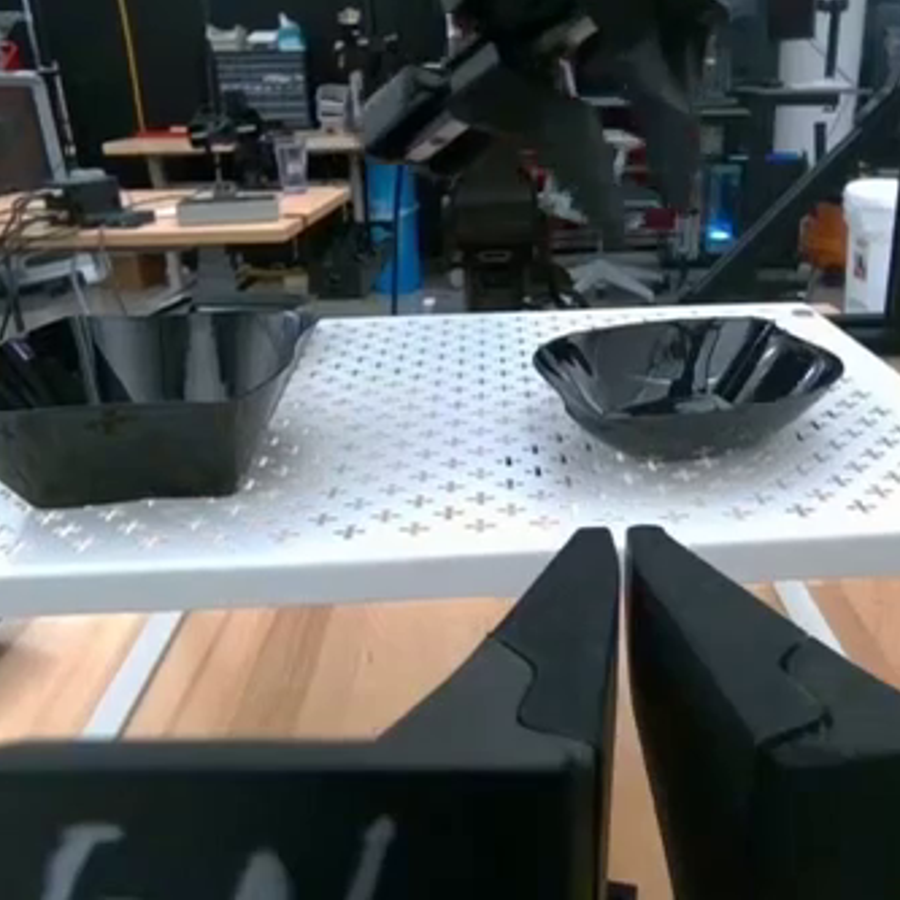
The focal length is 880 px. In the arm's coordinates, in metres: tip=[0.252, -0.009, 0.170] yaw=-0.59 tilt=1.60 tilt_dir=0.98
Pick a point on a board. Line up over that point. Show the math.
Board: at (482, 512)
Going straight down, the gripper lands: below the image
Offset right in the image ≈ -0.027 m
Offset up in the image ≈ 0.106 m
Image right, in the arm's axes = (cos(yaw), sin(yaw)) = (cos(-0.59), sin(-0.59)) = (0.831, -0.556)
Image up, in the arm's axes = (-sin(yaw), cos(yaw)) = (0.556, 0.831)
Move = offset right × image right + offset up × image up = -0.027 × (0.831, -0.556) + 0.106 × (0.556, 0.831) = (0.036, 0.103) m
Goal = tip + move = (0.252, -0.009) + (0.036, 0.103) = (0.288, 0.094) m
Distance to move = √(0.036² + 0.103²) = 0.109 m
Already lined up (within 0.02 m)? 0.109 ≥ 0.02, so no
